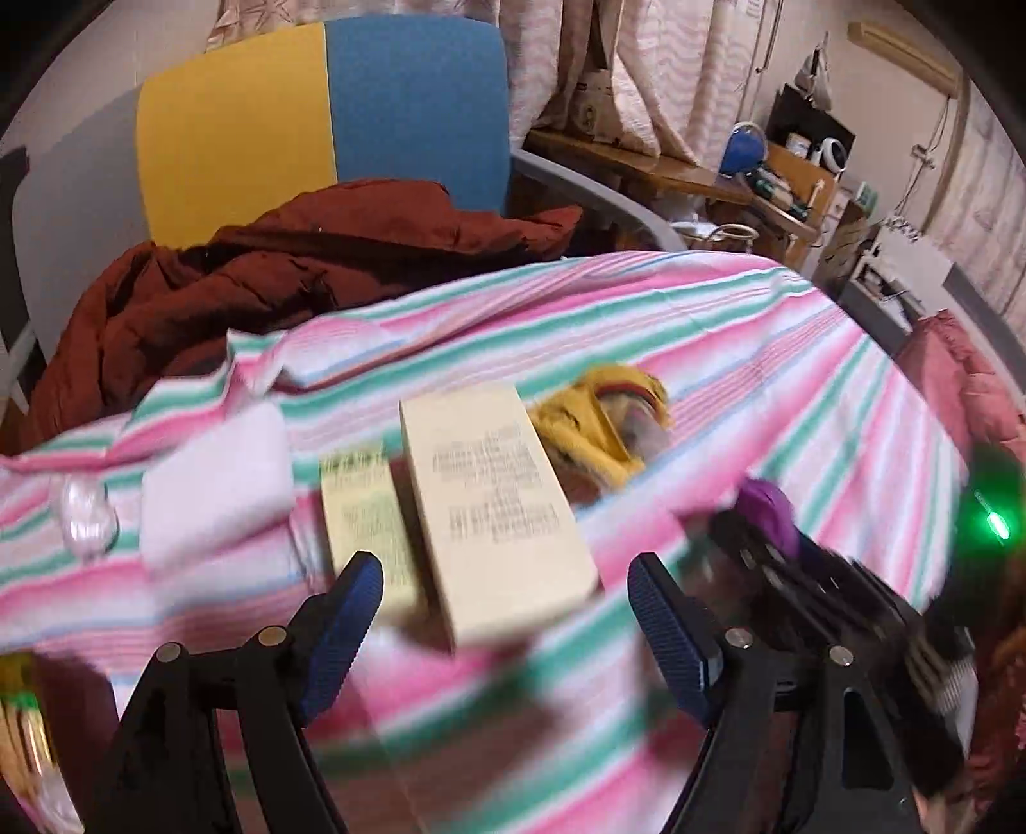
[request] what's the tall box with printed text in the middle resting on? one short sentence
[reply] It is resting on the striped cloth.
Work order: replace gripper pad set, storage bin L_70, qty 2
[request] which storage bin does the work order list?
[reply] Bin L_70
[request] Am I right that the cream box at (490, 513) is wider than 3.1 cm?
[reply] Yep.
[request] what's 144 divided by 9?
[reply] 16
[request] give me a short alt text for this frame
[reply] A black two-finger gripper reaches over a striped cloth with several small items on it in a cluttered room.
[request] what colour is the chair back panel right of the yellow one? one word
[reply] Blue
